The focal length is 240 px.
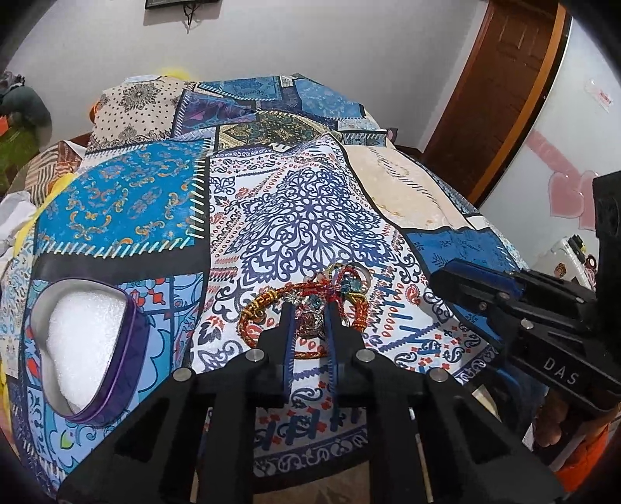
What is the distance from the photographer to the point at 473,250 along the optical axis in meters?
0.211

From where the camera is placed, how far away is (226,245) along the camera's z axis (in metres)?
0.185

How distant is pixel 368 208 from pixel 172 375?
202mm

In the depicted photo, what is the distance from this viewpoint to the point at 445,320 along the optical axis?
13.7 centimetres

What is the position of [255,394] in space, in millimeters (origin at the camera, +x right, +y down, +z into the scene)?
(-18, 47, 66)

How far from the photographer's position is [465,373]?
0.100 m

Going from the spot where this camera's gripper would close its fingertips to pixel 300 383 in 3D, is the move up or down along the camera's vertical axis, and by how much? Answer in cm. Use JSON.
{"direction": "down", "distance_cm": 2.9}

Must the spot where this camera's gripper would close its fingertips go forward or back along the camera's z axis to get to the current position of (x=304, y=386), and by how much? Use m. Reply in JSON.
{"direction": "back", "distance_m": 0.030}

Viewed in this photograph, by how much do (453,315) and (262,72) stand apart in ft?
4.892

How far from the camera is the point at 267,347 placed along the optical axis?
0.287 ft

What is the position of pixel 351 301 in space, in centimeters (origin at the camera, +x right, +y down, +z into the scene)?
(2.4, 3.1, 14.0)

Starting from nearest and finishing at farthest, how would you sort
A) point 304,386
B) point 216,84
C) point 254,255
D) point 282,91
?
1. point 304,386
2. point 254,255
3. point 216,84
4. point 282,91

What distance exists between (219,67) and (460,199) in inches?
53.51

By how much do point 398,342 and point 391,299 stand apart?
0.103ft

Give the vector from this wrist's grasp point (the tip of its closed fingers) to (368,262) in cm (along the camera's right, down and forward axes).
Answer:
(4.0, -2.6, 3.0)

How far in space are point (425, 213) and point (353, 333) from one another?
20.1 centimetres

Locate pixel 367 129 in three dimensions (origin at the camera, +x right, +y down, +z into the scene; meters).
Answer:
(0.139, -0.300, 0.529)

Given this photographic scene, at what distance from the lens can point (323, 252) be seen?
0.158 meters

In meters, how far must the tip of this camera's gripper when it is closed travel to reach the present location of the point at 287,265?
0.032

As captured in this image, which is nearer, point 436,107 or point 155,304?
point 155,304

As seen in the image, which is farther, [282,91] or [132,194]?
[282,91]

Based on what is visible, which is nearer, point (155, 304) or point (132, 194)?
point (155, 304)

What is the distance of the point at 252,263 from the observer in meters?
0.141

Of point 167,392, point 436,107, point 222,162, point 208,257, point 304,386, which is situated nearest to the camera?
point 167,392

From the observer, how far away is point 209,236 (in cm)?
19.8

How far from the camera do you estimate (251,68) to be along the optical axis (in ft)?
3.436

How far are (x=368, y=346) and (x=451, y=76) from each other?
2336mm
